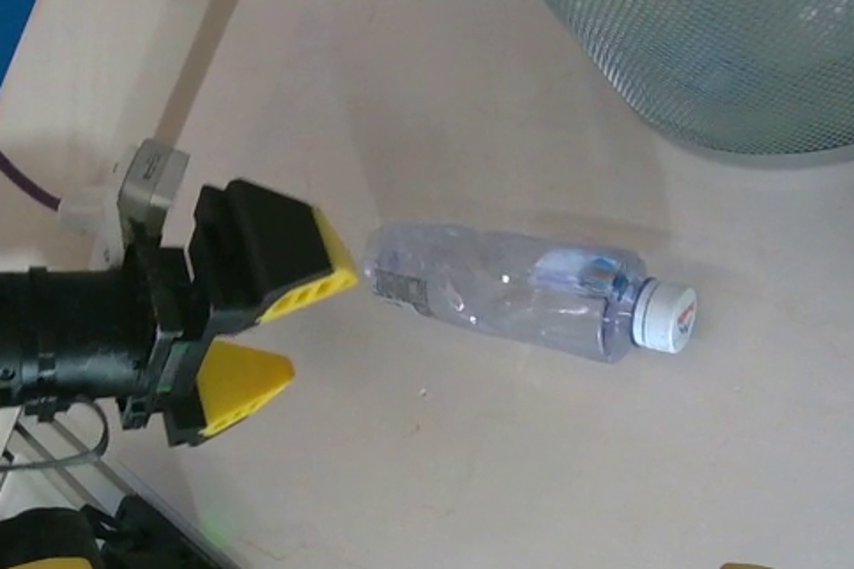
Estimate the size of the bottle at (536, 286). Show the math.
Actual size ≈ 18.2 cm
Opposite edges: (368, 246), (693, 325)
Size in the image = √((693 − 368)² + (325 − 246)²) = 334 px
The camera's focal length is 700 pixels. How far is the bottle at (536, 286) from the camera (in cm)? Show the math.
Depth = focal length × actual size ÷ size in the image = 700 × 18.2 ÷ 334 = 38.1 cm
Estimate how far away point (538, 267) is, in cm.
34.7
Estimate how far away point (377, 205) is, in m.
0.478
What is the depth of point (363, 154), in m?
0.498
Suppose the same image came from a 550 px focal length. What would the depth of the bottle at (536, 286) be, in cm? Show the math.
Depth = focal length × actual size ÷ size in the image = 550 × 18.2 ÷ 334 = 30.0 cm
